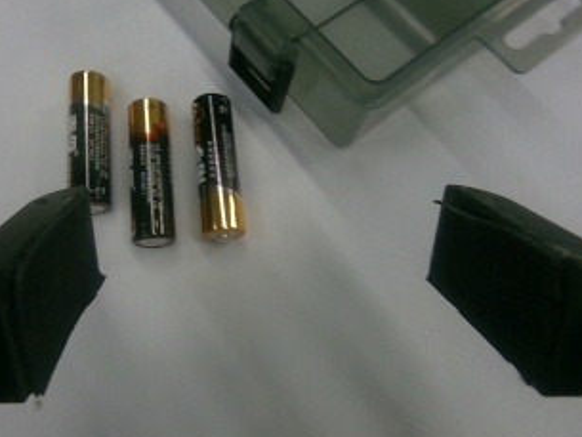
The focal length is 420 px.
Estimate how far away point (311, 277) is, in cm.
13.3
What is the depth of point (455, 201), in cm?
8.9
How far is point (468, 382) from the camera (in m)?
0.122
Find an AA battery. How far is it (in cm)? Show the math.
Location: (218, 182)
Edge pixels: (207, 94), (225, 240)
Span in the image = sqrt((225 - 207)^2 + (240 - 94)^2) = 147 px
Actual span ≈ 5.0 cm
Depth = focal length * actual span / span in the image = 420 * 5.0 / 147 = 14.3 cm
